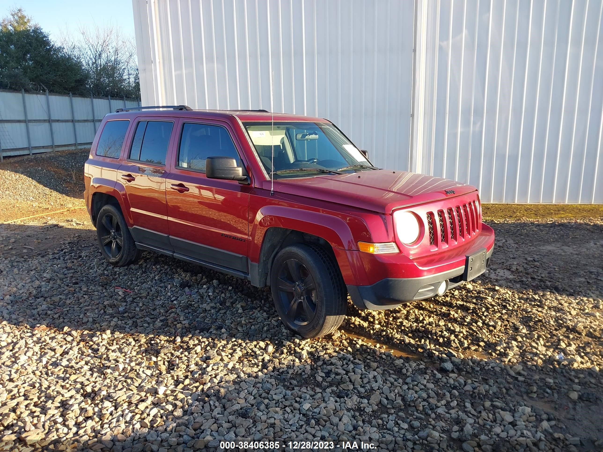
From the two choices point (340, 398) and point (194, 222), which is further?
point (194, 222)

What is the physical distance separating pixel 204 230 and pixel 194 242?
0.26 metres

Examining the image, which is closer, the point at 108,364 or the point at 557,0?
the point at 108,364

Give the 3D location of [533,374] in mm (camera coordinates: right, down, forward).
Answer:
(1769, 1138, 3531)

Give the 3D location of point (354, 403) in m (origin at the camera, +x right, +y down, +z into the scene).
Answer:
(0.37, 1.24, 3.22)

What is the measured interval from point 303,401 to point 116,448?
123 cm

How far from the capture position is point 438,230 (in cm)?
375

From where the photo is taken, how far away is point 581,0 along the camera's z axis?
8531mm

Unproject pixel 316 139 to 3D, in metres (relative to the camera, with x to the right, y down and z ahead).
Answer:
(0.16, -0.94, 5.00)

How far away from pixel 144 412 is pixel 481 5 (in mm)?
9124

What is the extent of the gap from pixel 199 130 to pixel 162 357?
2334 millimetres

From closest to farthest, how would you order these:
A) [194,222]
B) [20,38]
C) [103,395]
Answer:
1. [103,395]
2. [194,222]
3. [20,38]

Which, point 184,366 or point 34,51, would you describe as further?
point 34,51

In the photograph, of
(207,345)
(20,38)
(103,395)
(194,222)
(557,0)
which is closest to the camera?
(103,395)

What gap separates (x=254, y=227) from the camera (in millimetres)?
4277

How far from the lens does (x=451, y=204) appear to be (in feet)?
12.9

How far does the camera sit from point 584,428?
116 inches

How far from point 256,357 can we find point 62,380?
1492mm

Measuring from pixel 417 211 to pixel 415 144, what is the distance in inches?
245

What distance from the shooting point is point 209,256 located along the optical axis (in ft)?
15.8

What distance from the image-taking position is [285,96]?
988 centimetres

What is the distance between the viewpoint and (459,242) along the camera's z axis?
397 cm

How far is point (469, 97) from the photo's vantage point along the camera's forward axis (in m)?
9.22
